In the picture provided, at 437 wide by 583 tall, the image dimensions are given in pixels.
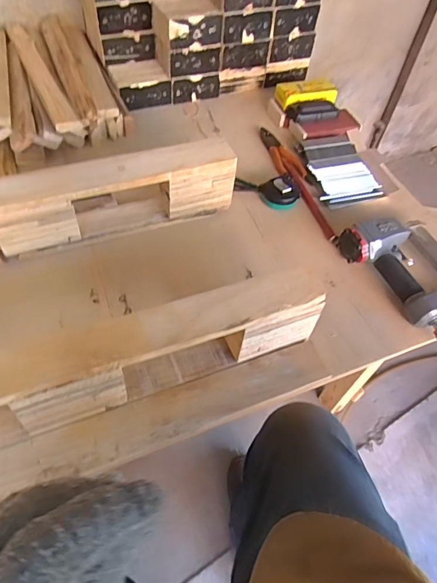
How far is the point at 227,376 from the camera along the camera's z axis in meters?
0.57

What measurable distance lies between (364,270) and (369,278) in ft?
0.06

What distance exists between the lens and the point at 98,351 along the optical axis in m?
0.46

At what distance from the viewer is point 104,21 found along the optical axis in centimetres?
84.9

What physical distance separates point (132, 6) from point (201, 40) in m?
0.15

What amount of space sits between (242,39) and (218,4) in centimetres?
8.4

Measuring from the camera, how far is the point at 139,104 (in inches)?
36.38

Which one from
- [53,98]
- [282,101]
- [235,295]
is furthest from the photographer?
[282,101]

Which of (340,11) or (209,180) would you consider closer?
(209,180)

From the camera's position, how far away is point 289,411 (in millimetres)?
659

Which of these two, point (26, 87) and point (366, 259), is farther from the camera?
point (26, 87)

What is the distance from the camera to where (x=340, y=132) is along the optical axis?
90.8 cm

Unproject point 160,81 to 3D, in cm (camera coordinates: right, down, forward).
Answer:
(-12.4, -45.0, 90.8)

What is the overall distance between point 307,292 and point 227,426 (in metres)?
0.66

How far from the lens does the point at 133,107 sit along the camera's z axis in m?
0.92

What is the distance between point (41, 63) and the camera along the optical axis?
83.6cm

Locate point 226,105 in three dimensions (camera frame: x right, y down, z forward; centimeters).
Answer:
(1.8, -42.5, 96.6)

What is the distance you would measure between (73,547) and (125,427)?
37.9 cm

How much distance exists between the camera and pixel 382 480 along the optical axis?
108.7cm

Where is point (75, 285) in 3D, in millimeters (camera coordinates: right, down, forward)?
(-220, -9, 652)

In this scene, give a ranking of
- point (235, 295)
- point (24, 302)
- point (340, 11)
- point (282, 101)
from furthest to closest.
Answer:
point (340, 11)
point (282, 101)
point (24, 302)
point (235, 295)

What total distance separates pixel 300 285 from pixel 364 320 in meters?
0.19

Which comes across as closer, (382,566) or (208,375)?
(382,566)
